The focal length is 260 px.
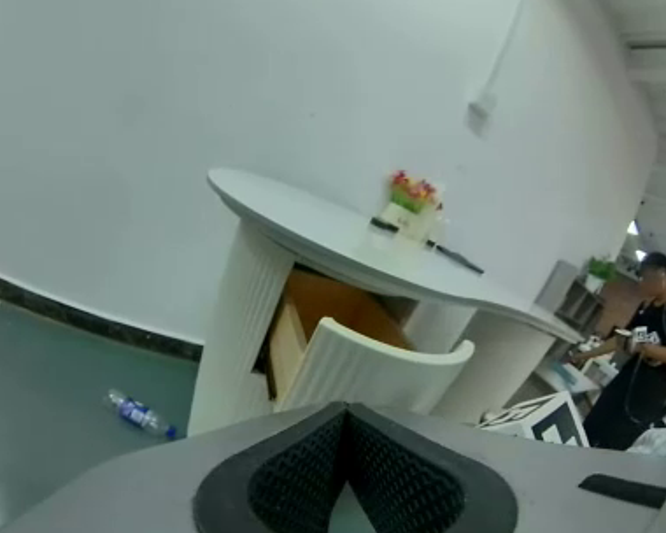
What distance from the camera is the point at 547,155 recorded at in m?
0.97

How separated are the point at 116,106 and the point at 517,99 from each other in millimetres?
1409

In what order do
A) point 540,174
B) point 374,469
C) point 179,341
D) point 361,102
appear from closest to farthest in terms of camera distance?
point 374,469
point 361,102
point 179,341
point 540,174

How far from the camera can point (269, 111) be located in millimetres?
699

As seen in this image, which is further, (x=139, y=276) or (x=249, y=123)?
(x=139, y=276)

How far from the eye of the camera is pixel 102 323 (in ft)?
2.61

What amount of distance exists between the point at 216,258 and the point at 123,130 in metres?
0.49

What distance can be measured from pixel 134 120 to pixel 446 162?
3.334 feet

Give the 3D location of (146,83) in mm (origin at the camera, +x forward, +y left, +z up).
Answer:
(579, 529, 523)

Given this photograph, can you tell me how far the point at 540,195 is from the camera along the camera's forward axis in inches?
41.07

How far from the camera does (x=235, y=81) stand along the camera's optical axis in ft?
2.11

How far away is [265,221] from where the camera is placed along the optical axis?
0.27 m

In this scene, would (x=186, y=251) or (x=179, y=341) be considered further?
(x=179, y=341)

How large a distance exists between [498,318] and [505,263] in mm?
540

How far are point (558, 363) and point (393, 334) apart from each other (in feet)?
6.14

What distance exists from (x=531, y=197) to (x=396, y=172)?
740 millimetres

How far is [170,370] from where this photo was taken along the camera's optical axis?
34.29 inches

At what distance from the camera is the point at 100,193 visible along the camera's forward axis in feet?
2.15

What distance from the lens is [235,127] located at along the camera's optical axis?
0.69 metres

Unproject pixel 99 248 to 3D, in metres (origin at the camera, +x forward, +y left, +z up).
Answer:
(0.713, 0.772, 0.065)

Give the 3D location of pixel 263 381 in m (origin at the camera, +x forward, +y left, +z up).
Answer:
(0.412, 0.116, -0.191)

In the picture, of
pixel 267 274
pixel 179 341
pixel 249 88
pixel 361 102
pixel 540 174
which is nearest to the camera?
pixel 267 274

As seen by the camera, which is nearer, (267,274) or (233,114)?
(267,274)
